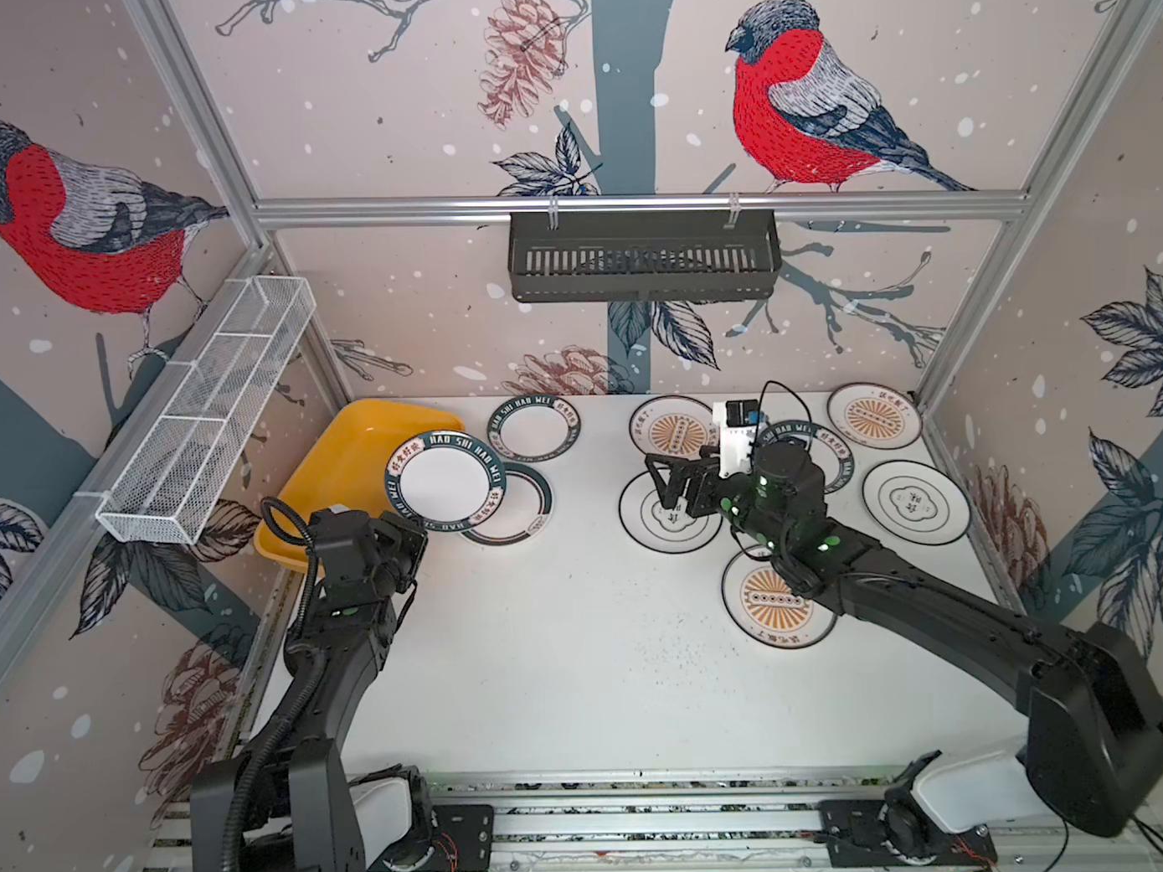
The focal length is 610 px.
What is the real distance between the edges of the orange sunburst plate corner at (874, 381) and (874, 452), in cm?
17.3
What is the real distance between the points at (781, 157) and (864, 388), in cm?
50.7
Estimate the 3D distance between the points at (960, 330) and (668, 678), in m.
0.815
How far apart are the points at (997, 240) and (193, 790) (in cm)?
122.9
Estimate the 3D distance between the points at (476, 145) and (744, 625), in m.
0.817
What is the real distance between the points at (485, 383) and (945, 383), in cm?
91.6
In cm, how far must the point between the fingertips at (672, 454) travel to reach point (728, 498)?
12.7
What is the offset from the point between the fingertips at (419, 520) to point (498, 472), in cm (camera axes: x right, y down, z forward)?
10.1, -6.8, 7.7
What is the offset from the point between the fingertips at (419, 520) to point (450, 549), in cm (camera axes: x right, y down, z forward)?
1.2, 6.4, 13.6
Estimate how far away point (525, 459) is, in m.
1.118
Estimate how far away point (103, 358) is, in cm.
69.6
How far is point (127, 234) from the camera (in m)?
0.733
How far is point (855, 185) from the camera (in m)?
0.942
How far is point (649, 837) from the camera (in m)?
0.757
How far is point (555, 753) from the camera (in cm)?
81.5
